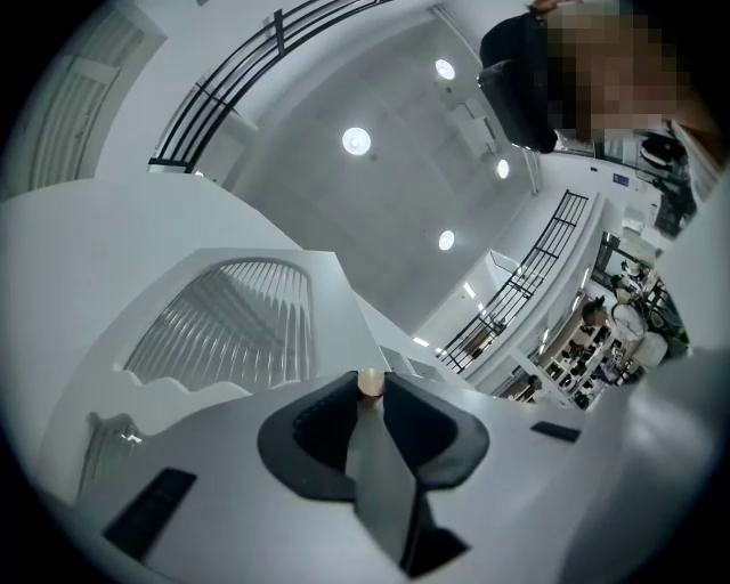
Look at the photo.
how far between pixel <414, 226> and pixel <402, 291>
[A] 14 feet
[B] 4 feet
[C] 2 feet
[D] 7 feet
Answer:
D
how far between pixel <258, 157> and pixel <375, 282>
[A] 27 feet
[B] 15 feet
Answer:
B
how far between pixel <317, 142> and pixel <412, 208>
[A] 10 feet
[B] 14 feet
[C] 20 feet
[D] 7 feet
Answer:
A
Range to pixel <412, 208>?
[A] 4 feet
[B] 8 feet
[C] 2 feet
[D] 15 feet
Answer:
D
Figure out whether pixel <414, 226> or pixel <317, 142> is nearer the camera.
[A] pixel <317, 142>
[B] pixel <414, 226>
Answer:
A
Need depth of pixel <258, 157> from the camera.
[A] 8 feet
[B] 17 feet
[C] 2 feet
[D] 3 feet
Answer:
A
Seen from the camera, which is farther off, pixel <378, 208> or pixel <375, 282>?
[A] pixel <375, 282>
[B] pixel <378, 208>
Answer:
A
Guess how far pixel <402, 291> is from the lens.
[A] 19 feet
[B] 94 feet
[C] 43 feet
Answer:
A
